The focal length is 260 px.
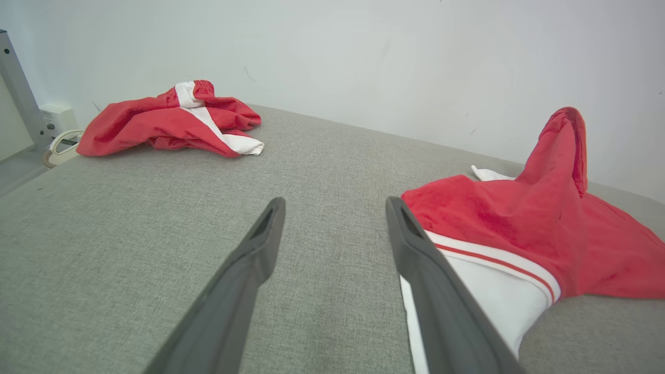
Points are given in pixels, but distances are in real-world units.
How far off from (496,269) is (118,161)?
374 millimetres

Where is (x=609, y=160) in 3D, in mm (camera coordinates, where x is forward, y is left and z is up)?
(596, -696, 45)

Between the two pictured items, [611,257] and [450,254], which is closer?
[450,254]

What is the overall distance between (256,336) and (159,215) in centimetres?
13.3

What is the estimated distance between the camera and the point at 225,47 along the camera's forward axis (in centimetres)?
58.2

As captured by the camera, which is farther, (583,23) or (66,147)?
(66,147)

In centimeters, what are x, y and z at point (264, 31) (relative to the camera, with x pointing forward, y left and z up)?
(55.7, 14.8, 32.7)

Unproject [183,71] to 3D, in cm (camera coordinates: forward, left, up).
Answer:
(61.8, 36.5, 26.6)

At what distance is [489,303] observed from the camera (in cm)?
16.7

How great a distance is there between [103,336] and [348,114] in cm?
56.9

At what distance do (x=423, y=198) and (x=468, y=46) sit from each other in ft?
1.553

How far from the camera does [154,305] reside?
0.527ft

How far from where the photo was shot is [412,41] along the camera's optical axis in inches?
20.93

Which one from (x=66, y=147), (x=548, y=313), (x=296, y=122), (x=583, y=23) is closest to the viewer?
(x=548, y=313)

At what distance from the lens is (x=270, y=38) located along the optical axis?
0.562 meters

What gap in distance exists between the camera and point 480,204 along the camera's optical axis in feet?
0.723

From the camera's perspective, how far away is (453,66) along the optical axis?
21.46 inches

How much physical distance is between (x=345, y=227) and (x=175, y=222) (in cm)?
14.4

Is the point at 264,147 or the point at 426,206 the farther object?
the point at 264,147

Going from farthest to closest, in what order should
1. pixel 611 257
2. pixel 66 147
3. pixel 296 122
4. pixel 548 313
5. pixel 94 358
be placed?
pixel 66 147 → pixel 296 122 → pixel 611 257 → pixel 548 313 → pixel 94 358

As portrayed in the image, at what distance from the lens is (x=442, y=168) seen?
0.351m

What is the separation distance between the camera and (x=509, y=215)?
0.669ft

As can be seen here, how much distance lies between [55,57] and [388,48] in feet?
2.872
